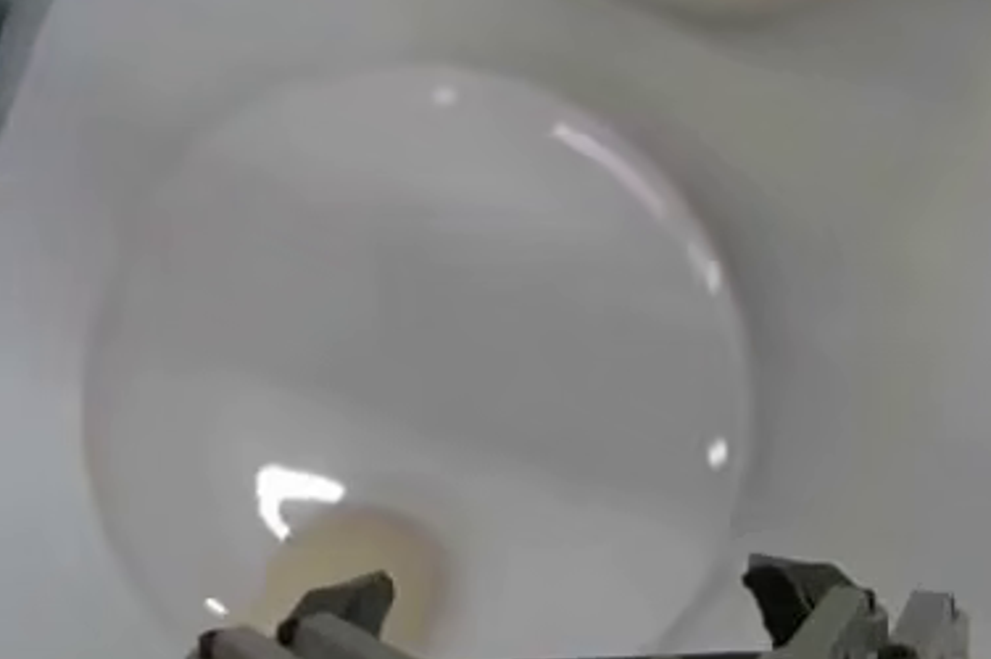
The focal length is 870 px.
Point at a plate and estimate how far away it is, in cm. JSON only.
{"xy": [417, 370], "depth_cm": 42.3}
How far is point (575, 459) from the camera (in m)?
0.43
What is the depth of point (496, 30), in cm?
43.3
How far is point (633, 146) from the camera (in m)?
0.42
